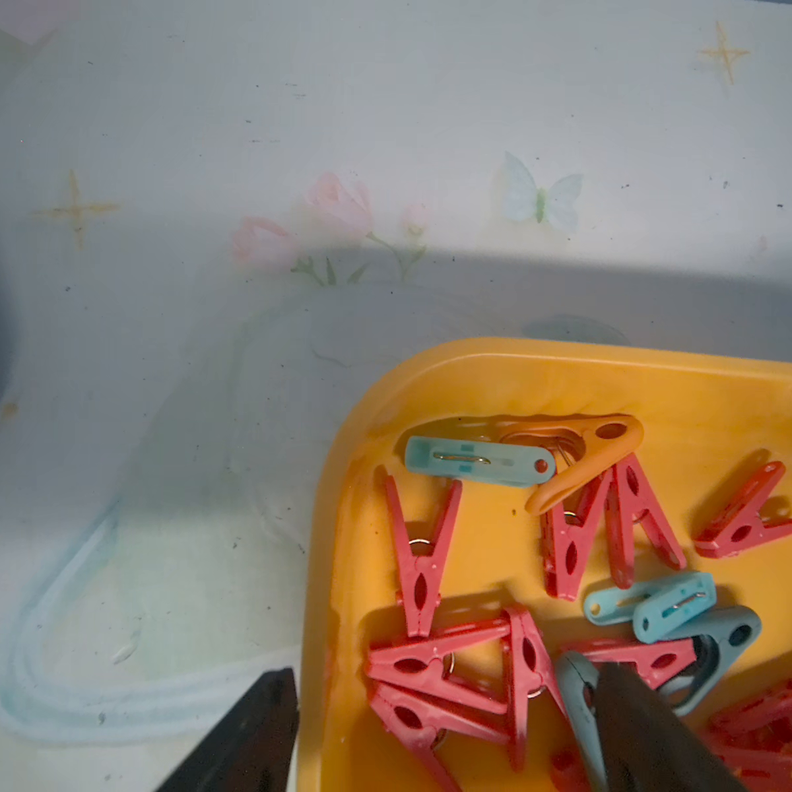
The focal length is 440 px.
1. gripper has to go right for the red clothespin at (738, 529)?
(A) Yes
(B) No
A
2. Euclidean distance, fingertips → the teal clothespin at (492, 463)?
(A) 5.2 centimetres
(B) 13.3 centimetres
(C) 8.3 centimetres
C
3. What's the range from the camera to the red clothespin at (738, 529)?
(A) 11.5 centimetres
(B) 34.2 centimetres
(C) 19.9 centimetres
C
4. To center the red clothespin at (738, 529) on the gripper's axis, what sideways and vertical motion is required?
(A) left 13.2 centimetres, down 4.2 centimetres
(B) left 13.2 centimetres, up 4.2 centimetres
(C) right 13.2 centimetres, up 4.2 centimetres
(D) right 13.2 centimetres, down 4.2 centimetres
D
